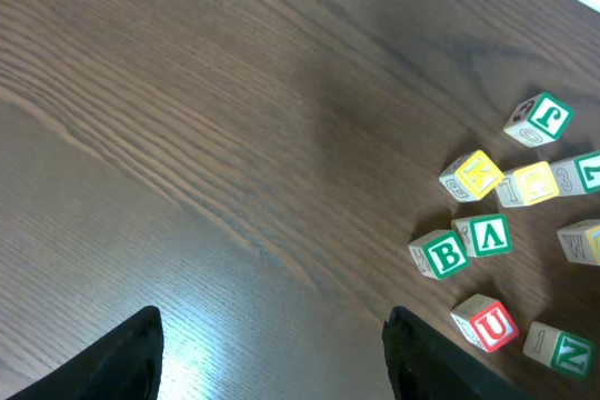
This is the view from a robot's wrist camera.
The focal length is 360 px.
### Operator question: is the cube seen at (480, 316) on the right of the gripper?
[A] Yes
[B] No
A

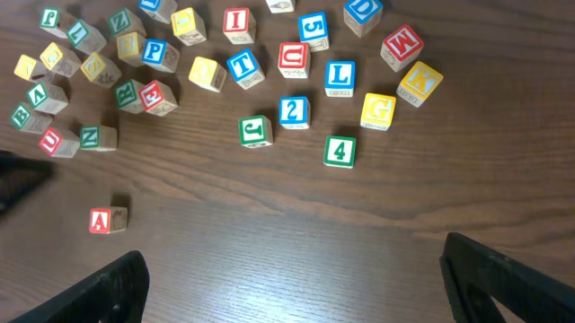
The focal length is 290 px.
### Operator question: is the cube seen at (256, 135) on the right of the gripper?
[A] No
[B] Yes
A

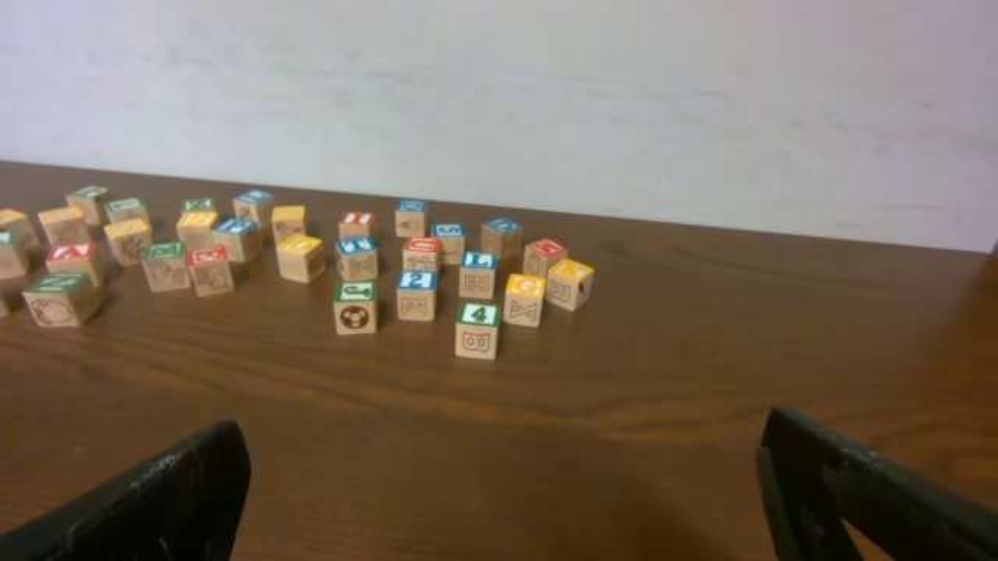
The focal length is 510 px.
### Operator question: is the green block seen at (60, 282) on the right of the gripper?
[A] Yes
[B] No
B

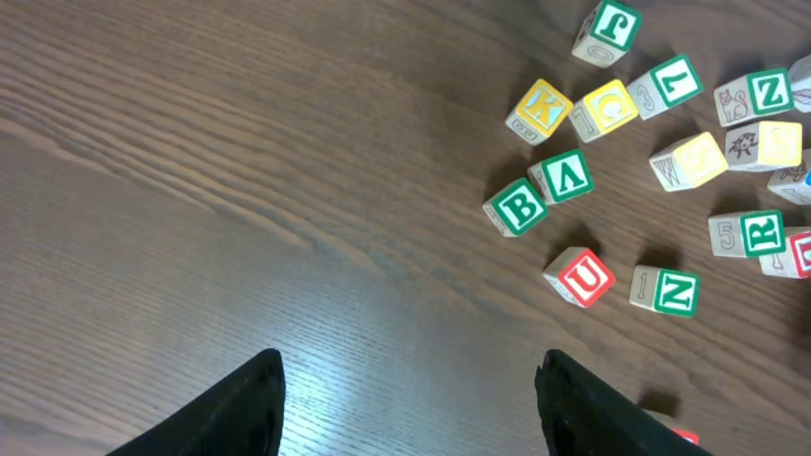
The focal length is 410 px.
### Operator question: is the cube seen at (691, 162) on the right of the gripper?
[A] Yes
[B] No
A

